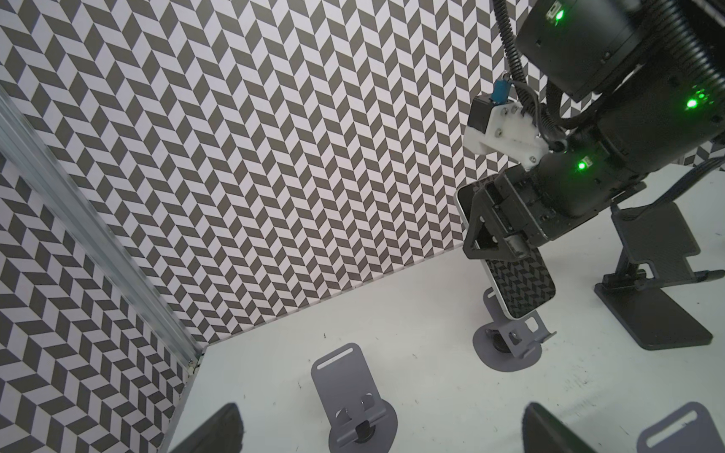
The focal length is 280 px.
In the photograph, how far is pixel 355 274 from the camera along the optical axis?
627 mm

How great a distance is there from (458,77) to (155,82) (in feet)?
1.581

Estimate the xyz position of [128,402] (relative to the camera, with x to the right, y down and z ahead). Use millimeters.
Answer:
(-362, 255, 428)

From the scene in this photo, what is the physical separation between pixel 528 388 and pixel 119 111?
0.646 metres

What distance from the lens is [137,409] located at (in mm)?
437

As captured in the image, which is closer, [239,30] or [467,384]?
[467,384]

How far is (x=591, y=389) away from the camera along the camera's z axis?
28.8 cm

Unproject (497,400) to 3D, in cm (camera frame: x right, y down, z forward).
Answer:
(15.4, 18.7, 30.8)

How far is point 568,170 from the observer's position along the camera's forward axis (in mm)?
204

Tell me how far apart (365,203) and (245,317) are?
1.136ft

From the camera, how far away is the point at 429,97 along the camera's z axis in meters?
0.527

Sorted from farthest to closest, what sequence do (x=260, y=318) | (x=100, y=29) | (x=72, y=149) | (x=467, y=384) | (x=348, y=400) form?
(x=260, y=318) > (x=72, y=149) > (x=100, y=29) > (x=467, y=384) > (x=348, y=400)

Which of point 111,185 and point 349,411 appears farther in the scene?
point 111,185

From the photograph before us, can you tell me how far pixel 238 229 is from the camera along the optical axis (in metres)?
0.539

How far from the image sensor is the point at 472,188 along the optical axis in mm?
314

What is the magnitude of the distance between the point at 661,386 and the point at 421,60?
0.519 m

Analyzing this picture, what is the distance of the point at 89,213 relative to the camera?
462 millimetres
